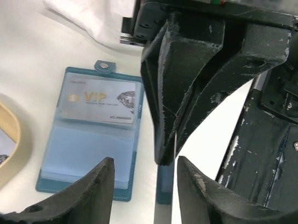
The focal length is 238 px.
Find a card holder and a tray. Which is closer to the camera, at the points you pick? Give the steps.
Card holder: pixel (82, 156), depth ≈ 26.3 cm
Tray: pixel (18, 140), depth ≈ 23.0 cm
Comparison: 23.0 < 26.3
Closer to the camera: tray
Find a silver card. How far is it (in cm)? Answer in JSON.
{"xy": [100, 99], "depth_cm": 28.8}
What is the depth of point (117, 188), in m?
0.258
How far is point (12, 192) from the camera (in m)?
0.254
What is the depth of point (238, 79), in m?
0.114
